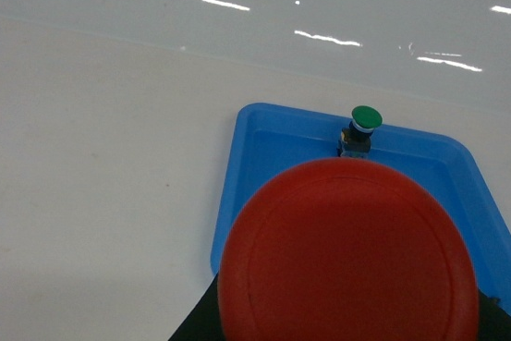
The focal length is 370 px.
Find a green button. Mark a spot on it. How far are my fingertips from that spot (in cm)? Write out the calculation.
Where the fingertips would meet: pixel (322, 210), depth ~ 10.0 cm
Green button: pixel (368, 118), depth ~ 45.0 cm
Ahead = object depth - fingertip depth = 45.0 - 10.0 = 35.0 cm
Right of the fingertips ~ 8.5 cm
Down from the fingertips ~ -3.2 cm
Total distance = sqrt(ahead**2 + right**2 + down**2) = sqrt(35.0**2 + 8.5**2 + (-3.2)**2) = 36.2 cm
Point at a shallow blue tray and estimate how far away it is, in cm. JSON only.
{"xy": [277, 138], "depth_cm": 49.9}
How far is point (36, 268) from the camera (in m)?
0.322
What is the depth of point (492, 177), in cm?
54.2
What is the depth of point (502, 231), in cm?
42.3
